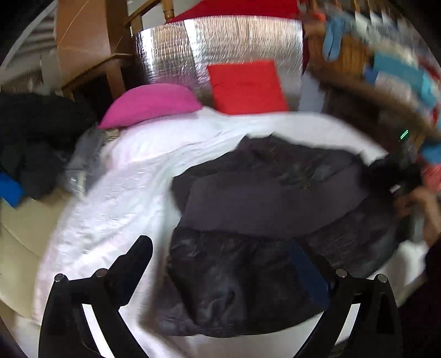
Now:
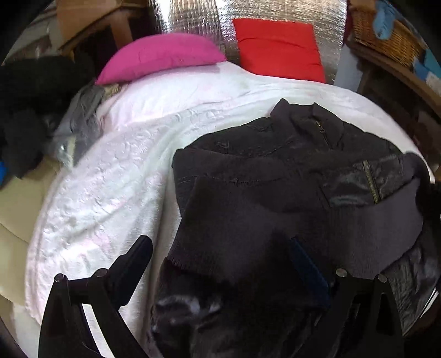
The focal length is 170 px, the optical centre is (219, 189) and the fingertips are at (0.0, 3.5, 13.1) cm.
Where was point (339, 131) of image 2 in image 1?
[287, 152]
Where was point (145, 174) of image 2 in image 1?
[150, 195]
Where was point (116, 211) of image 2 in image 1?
[131, 223]
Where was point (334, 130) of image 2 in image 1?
[284, 152]
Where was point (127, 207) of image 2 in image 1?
[140, 219]
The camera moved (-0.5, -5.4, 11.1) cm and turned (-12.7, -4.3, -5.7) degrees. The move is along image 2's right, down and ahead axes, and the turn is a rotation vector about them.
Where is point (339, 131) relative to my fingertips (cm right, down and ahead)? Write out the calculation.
Match in image 1: (287, 152)
Lens distortion: too large to triangulate
Depth by eye: about 23.0 cm
Right of the camera: about 21.0 cm
Down from the camera: about -10.1 cm
From the fingertips = (right, down, depth) - fingertips = (21.0, -10.1, 23.0) - (0.0, 3.5, 13.1) = (21.0, -13.6, 9.9) cm
Would the fingertips close on that exact spot? no
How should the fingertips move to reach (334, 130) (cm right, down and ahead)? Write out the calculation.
Match in image 1: (284, 152)
Lens distortion: too large to triangulate
Depth by eye: about 23.1 cm
Right of the camera: about 19.9 cm
Down from the camera: about -10.1 cm
From the fingertips = (right, down, depth) - fingertips = (19.9, -10.1, 23.1) - (0.0, 3.5, 13.1) = (19.9, -13.6, 10.0) cm
Would the fingertips close on that exact spot? no
